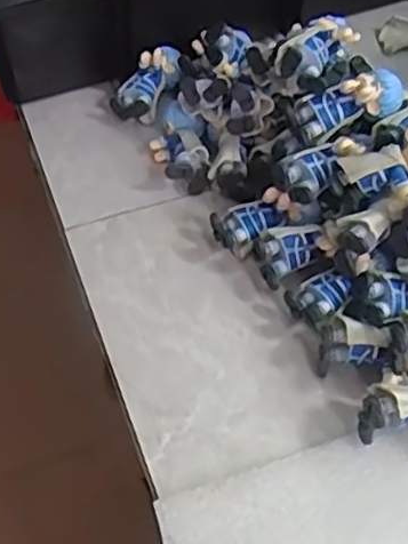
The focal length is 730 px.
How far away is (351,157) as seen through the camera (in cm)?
37.8

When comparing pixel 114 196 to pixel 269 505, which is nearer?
pixel 269 505

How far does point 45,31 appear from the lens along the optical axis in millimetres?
440

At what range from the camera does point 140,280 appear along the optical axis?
41.0 centimetres

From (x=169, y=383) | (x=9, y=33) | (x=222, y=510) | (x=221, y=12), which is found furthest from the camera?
(x=221, y=12)

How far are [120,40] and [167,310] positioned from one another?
193 millimetres

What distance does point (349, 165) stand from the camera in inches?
14.82

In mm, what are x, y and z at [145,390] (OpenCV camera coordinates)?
(-30, 60, 367)

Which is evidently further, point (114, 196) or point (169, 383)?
point (114, 196)

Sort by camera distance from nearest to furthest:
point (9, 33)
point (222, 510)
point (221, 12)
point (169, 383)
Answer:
1. point (222, 510)
2. point (169, 383)
3. point (9, 33)
4. point (221, 12)

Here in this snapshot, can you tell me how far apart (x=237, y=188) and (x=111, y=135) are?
0.102m

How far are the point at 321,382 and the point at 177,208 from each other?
141 mm

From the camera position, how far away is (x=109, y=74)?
0.503 meters

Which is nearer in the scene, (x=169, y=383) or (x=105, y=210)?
(x=169, y=383)

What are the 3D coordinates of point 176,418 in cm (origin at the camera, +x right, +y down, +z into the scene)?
(-1.4, 7.3, 35.9)

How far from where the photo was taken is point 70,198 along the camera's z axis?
0.445 meters

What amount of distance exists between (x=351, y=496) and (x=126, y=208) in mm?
212

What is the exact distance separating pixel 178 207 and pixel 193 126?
0.054 meters

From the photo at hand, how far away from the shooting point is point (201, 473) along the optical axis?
34.1 cm

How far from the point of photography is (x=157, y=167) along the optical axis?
1.519 feet

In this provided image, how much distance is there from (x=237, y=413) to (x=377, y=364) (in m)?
0.074

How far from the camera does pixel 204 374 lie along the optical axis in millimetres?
375

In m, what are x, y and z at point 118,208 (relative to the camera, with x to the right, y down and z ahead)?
(-0.052, -0.039, 0.442)
